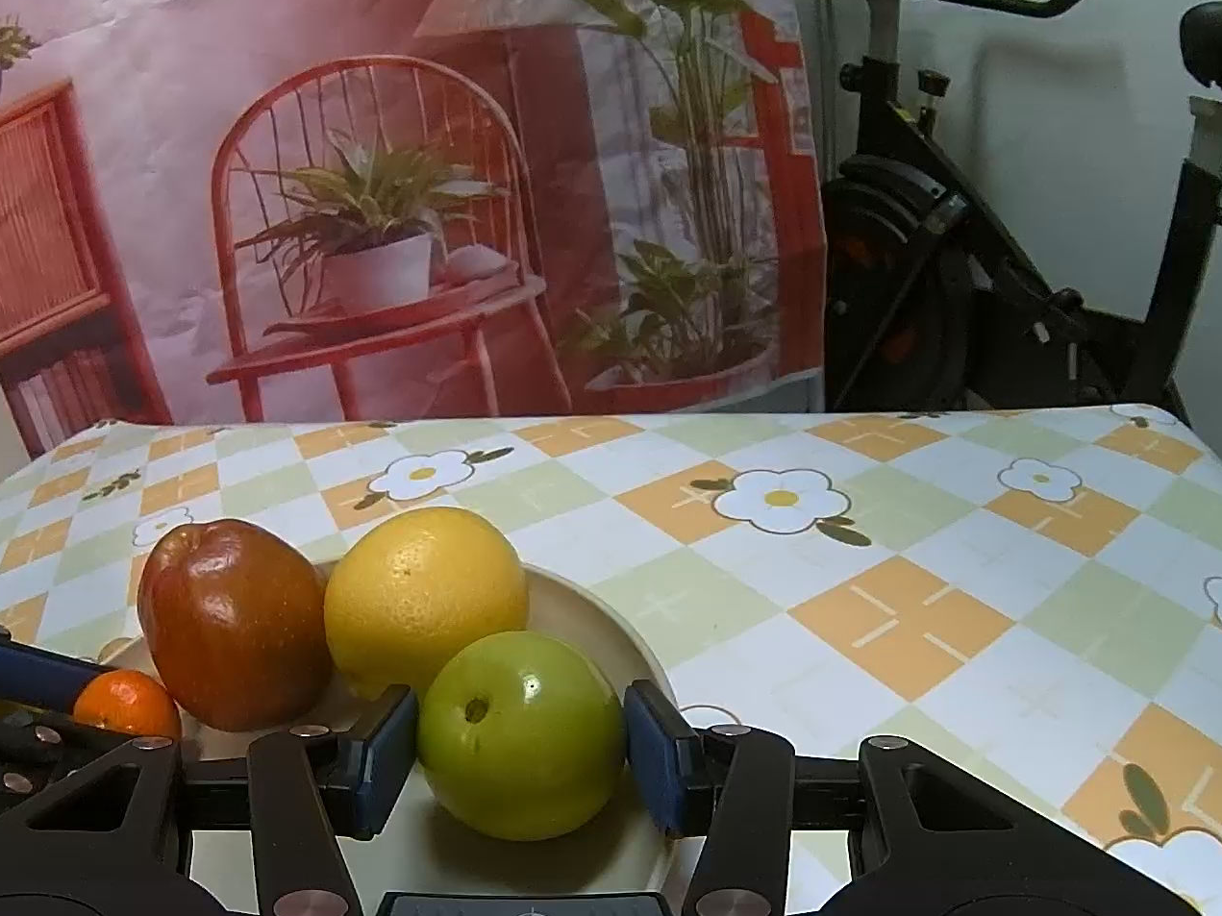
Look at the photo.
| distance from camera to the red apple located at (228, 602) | 18.3 cm |
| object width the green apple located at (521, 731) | 3.8 cm |
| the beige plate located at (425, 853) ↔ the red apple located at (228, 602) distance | 8.4 cm |
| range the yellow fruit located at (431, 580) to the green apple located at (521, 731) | 6.5 cm |
